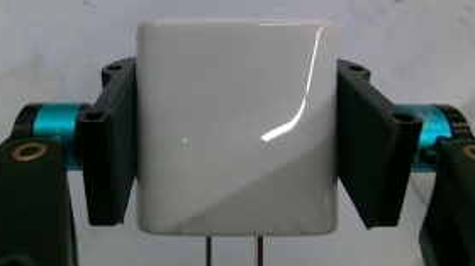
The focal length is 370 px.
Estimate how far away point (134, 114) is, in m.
0.096
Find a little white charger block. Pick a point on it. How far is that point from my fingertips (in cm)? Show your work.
Where the fingertips would meet: pixel (230, 105), depth ≈ 11.4 cm
Little white charger block: pixel (236, 77), depth ≈ 9.1 cm
Ahead = object depth - fingertip depth = 9.1 - 11.4 = -2.3 cm
Right of the fingertips ≈ 0.0 cm
Down from the fingertips ≈ -0.9 cm
Total distance = √(ahead² + right² + down²) = √((-2.3)² + 0.0² + (-0.9)²) = 2.5 cm
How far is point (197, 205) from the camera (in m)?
0.091
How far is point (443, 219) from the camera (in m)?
0.069
